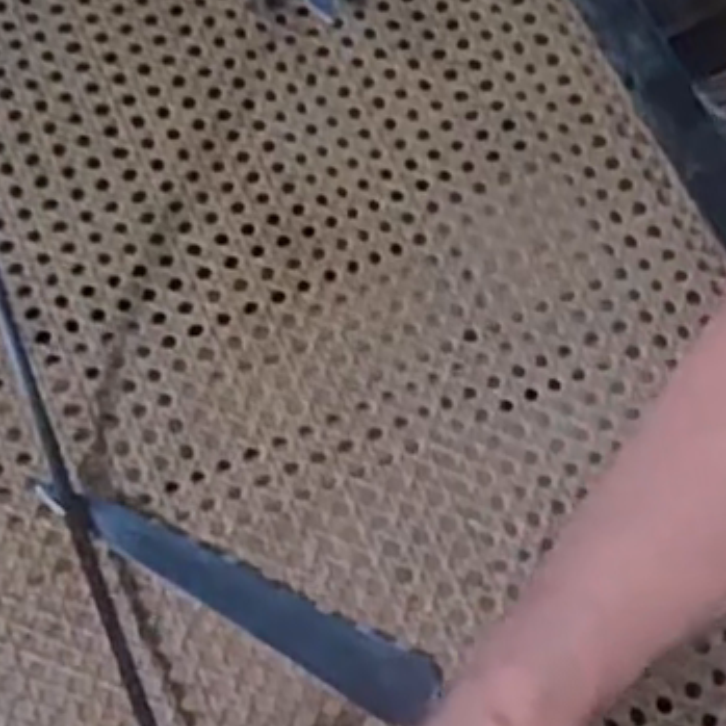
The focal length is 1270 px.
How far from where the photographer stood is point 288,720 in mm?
520

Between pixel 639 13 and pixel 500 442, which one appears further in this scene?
pixel 639 13

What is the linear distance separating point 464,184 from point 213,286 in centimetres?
12.7

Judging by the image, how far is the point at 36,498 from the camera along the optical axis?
21.46 inches

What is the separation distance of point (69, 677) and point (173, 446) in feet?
0.343

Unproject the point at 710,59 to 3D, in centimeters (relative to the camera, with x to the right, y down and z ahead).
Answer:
(21.3, -18.6, 77.4)

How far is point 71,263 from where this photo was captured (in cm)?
58.1

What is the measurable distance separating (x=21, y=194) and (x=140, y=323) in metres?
0.090

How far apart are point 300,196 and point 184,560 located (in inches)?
6.94

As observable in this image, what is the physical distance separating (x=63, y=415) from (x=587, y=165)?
0.880 ft

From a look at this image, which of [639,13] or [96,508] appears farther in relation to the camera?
[639,13]

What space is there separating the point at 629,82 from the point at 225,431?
10.21 inches

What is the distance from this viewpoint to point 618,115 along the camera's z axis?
0.605m

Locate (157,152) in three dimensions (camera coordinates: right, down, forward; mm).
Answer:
(-99, -101, 601)

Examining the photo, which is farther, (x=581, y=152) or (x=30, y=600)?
(x=581, y=152)

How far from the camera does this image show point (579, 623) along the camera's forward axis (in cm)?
41.4

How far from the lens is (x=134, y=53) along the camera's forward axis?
2.022ft

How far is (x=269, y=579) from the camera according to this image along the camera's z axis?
1.767 ft

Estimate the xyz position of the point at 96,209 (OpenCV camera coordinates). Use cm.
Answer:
(-12.5, -7.3, 59.0)

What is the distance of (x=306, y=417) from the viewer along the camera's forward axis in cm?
56.0

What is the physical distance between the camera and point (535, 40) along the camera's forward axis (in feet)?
2.019
